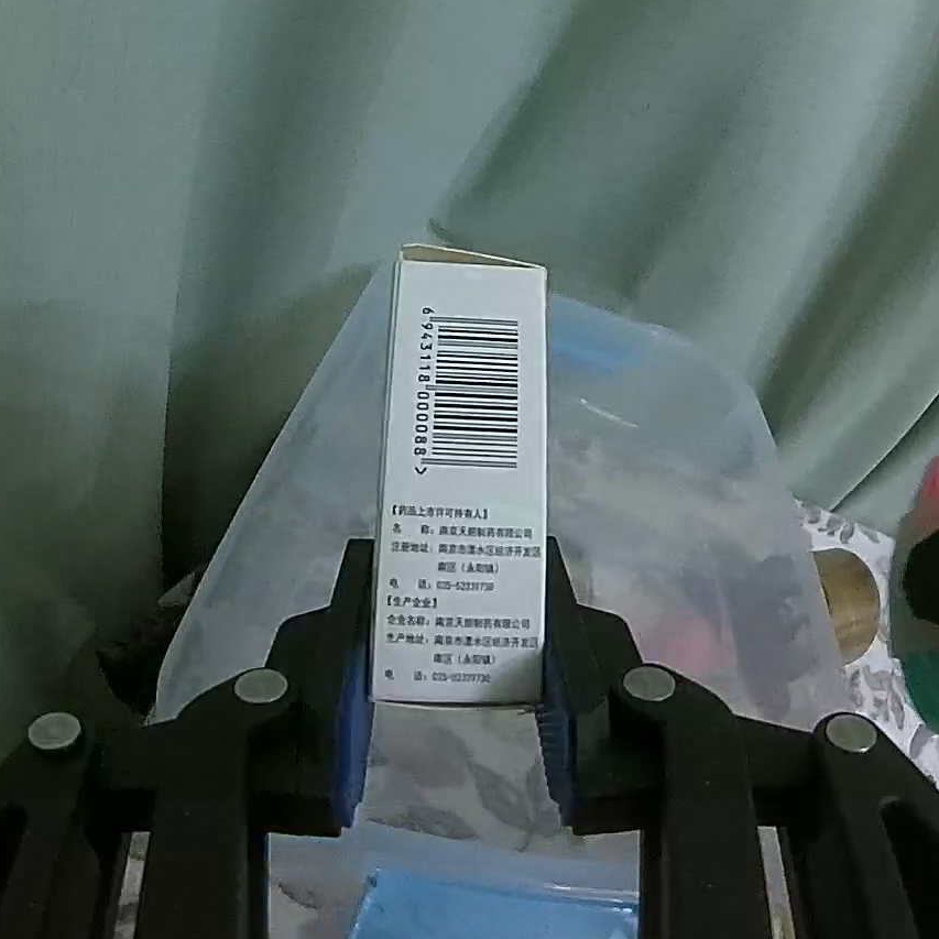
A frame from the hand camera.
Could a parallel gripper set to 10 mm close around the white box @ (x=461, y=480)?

No

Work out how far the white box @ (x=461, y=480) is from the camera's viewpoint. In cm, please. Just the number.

9.4

